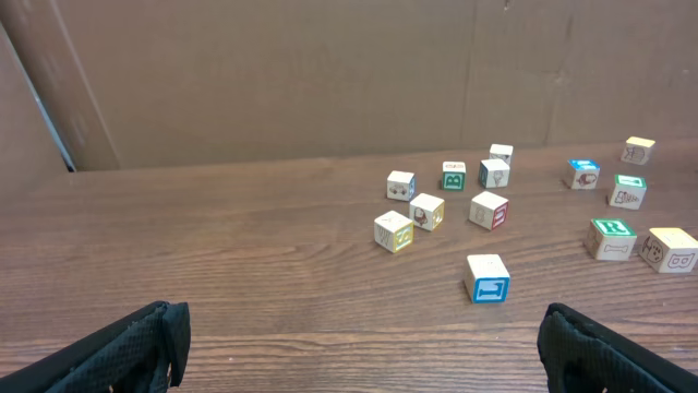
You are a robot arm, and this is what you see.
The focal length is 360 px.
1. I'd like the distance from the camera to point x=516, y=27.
52.9 centimeters
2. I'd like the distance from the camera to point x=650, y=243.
34.2 centimeters
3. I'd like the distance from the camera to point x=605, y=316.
29.6 centimeters
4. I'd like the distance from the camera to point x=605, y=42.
53.3 centimeters
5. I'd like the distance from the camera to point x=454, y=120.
60.7 centimeters
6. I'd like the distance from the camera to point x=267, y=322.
31.3 centimeters
